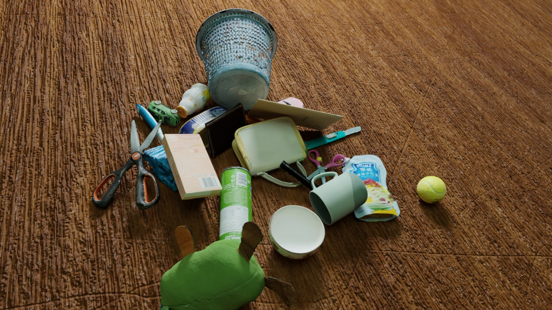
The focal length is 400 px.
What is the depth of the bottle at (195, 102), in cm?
103.5
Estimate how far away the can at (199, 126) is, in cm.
97.1
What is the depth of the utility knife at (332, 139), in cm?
106.0
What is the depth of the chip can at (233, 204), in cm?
80.6
